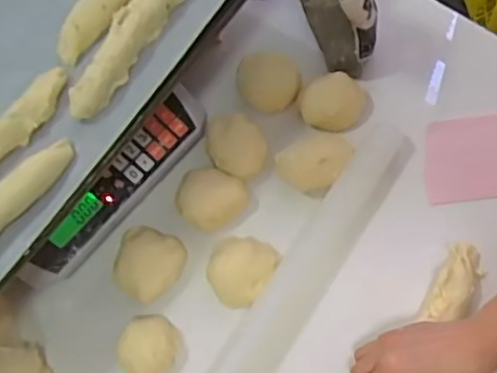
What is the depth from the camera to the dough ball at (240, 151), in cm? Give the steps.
Edge pixels: (238, 113), (238, 179)
Physical size across the line of sight ≈ 6.7 cm
Size in pixels = 179 − 113 = 66 px
Focal length ≈ 610 px
Distance from the camera = focal length × physical size ÷ size in pixels = 610 × 6.7 ÷ 66 = 61.9 cm
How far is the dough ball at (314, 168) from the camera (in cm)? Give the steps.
Edge pixels: (341, 135), (292, 187)
Physical size across the line of sight ≈ 7.2 cm
Size in pixels = √((341 − 292)² + (187 − 135)²) = 71 px
Distance from the camera = focal length × physical size ÷ size in pixels = 610 × 7.2 ÷ 71 = 61.9 cm
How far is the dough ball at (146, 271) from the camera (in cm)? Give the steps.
Edge pixels: (161, 232), (137, 301)
Physical size across the line of sight ≈ 6.9 cm
Size in pixels = √((161 − 137)² + (301 − 232)²) = 73 px
Distance from the camera = focal length × physical size ÷ size in pixels = 610 × 6.9 ÷ 73 = 57.7 cm
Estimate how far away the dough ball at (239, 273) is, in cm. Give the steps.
Edge pixels: (264, 242), (224, 305)
Physical size across the line of sight ≈ 7.1 cm
Size in pixels = √((264 − 224)² + (305 − 242)²) = 75 px
Distance from the camera = focal length × physical size ÷ size in pixels = 610 × 7.1 ÷ 75 = 57.7 cm
